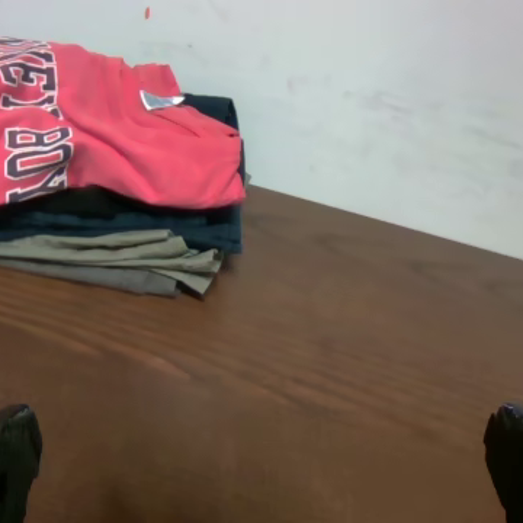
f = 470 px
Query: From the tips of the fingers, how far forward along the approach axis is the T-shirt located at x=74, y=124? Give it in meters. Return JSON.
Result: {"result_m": 0.293}
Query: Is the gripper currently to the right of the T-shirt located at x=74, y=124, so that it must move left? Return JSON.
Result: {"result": true}
